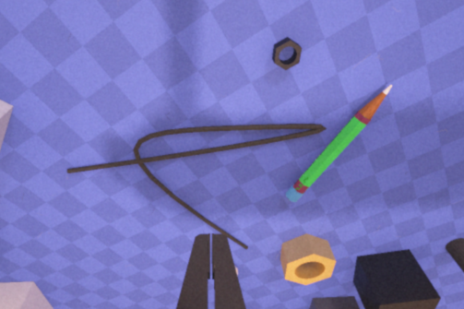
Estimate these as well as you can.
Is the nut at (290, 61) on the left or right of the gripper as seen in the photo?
I'm going with right.
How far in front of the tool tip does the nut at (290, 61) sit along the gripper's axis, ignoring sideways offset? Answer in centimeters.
7.9 cm or so.
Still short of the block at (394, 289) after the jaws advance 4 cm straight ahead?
Yes
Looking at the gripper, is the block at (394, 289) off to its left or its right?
Right, as far as I can tell.
